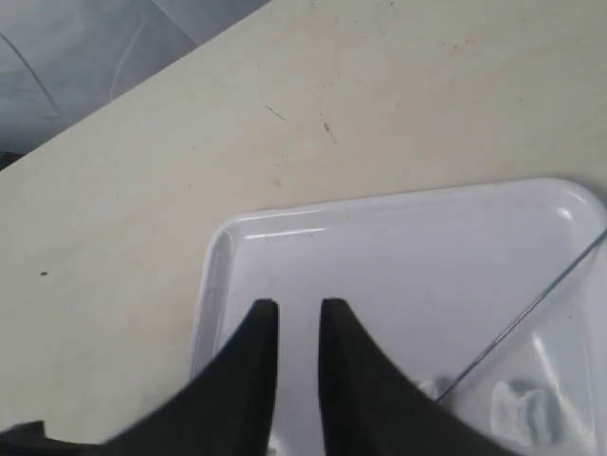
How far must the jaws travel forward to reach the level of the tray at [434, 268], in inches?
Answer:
roughly 5.9 in
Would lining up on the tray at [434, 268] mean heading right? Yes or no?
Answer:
yes
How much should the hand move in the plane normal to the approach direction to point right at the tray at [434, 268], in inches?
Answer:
right: 3.3 in and down: 2.4 in
